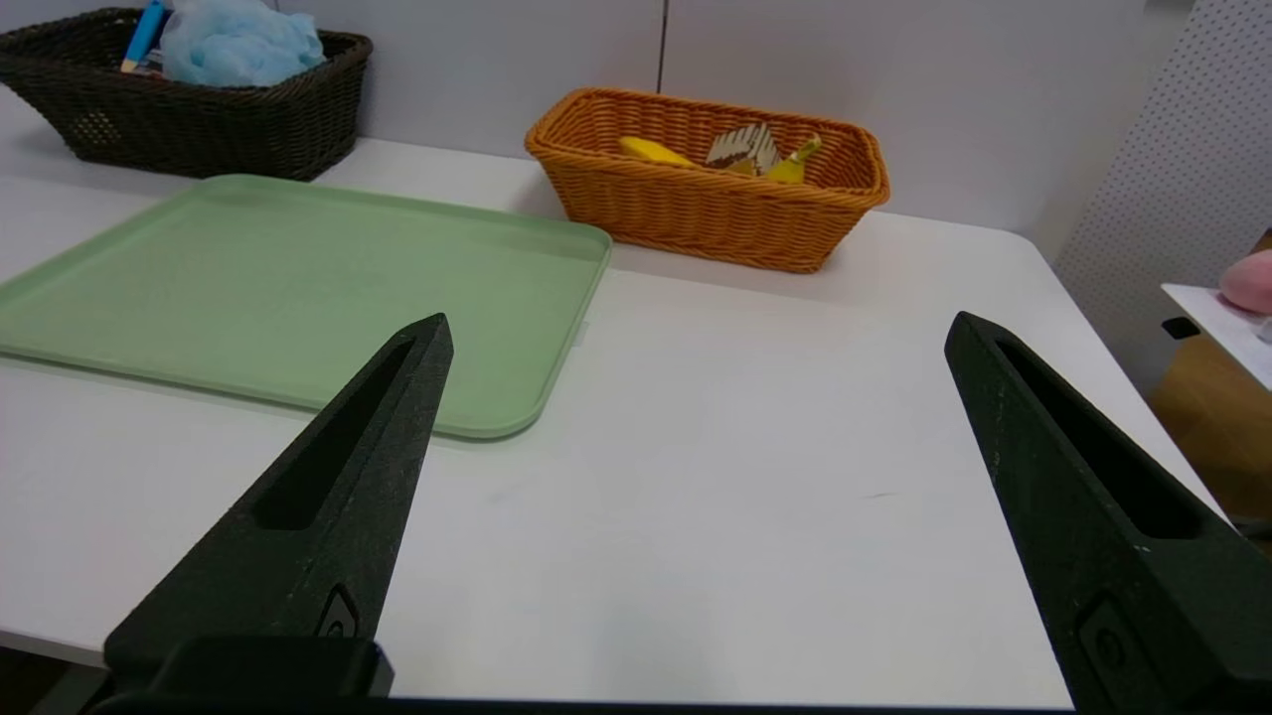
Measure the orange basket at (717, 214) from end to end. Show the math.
Actual size: about 26.0 cm
Endpoints: (535, 156), (877, 205)
Apparent size = sqrt((877 - 535)^2 + (205 - 156)^2) = 345 px
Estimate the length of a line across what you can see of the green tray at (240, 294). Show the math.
Actual size: about 37.4 cm
Endpoints: (53, 258), (572, 338)
Apparent size = sqrt((572 - 53)^2 + (338 - 258)^2) = 525 px
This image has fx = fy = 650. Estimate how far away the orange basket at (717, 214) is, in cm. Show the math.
Depth = focal length * actual size / apparent size = 650 * 26.0 / 345 = 49.0 cm
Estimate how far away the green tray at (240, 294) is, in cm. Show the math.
Depth = focal length * actual size / apparent size = 650 * 37.4 / 525 = 46.3 cm
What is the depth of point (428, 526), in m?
0.313
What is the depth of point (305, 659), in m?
0.061
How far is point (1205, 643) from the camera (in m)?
0.065
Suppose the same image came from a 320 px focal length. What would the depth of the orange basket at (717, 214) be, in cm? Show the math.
Depth = focal length * actual size / apparent size = 320 * 26.0 / 345 = 24.1 cm
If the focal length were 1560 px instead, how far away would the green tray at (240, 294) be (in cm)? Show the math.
Depth = focal length * actual size / apparent size = 1560 * 37.4 / 525 = 111.1 cm
